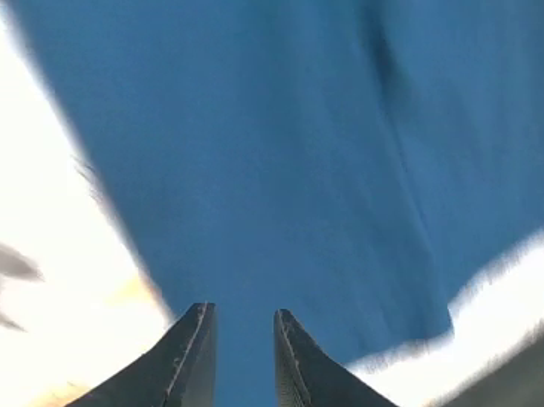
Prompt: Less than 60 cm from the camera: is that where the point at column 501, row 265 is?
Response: Yes.

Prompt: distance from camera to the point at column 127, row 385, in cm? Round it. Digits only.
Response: 9

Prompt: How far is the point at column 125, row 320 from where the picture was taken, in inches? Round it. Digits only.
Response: 8

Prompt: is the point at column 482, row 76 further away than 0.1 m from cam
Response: Yes.

